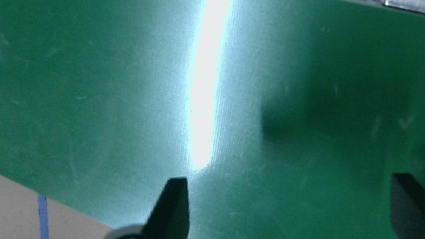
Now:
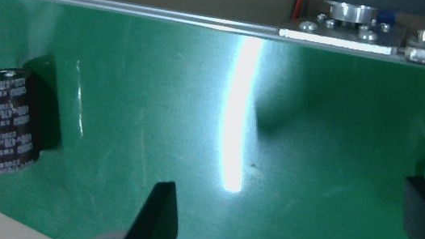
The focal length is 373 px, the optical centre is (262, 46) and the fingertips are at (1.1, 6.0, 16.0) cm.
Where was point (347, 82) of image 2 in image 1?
[324, 26]
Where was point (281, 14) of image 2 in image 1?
out of view
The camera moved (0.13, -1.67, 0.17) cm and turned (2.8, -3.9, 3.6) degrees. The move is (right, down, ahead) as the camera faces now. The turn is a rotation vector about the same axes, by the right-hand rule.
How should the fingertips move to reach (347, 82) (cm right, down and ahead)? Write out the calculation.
In image 1: (324, 26)
Lens distortion: small
Without the rotation = (324, 26) rotated by (-2.8, 3.9, -3.6) degrees = (349, 39)
Parallax in y = 39 − 82 = -43 px
Pixels from centre = 39 − 46 = -7 px
Depth = (focal length × move down − pixels from centre × move ahead) / parallax = (373 × (-1.67) − (-7) × 0.17) / (-43) = (-622.91 − (-1.19)) / (-43) = -621.72 / (-43) = 14.5 cm
Right of the camera = (x − centre x) × depth / focal length = (347 − 262) × 14.5 / 373 = 3.3 cm
Down from the camera = (y − centre y) × depth / focal length = (82 − 46) × 14.5 / 373 = 1.4 cm
From the fingertips = (right, down, depth) − fingertips = (3.3, 1.4, 14.5) − (1.1, 6.0, 16.0) = (2.2, -4.6, -1.5) cm
Would closing now pinch that exact spot? no
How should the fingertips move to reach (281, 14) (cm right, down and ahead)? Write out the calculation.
In image 1: out of view, so can't triangulate
Estimated depth ≈ 22.5 cm
Right of the camera = (x − centre x) × depth / focal length = (281 − 262) × 22.5 / 373 = 1.1 cm
Down from the camera = (y − centre y) × depth / focal length = (14 − 46) × 22.5 / 373 = -1.9 cm
From the fingertips = (right, down, depth) − fingertips = (1.1, -1.9, 22.5) − (1.1, 6.0, 16.0) = (0.0, -7.9, 6.5) cm
Would closing now pinch that exact spot? no
